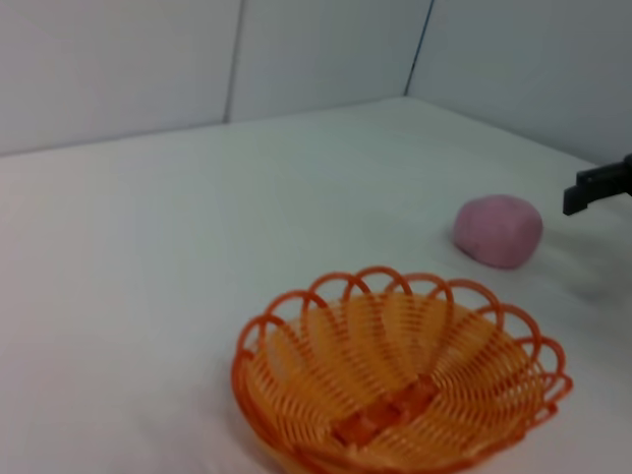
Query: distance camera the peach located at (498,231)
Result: 17.9 in
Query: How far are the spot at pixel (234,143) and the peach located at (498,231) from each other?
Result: 10.3 in
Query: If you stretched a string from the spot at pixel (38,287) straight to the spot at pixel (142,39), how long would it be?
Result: 10.2 in
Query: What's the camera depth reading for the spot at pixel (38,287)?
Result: 13.0 in
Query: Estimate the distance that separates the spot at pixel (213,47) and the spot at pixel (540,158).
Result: 17.1 in
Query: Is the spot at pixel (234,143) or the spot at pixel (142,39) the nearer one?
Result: The spot at pixel (142,39)
